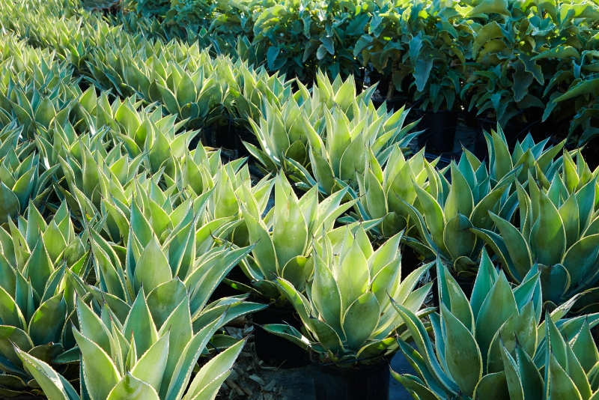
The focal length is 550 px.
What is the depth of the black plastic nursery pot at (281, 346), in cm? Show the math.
Edges: (284, 306), (284, 368)
True span ≈ 22.5 cm
Span in the image = 368 − 306 = 62 px
Depth = focal length × true span ÷ span in the image = 550 × 22.5 ÷ 62 = 199.6 cm
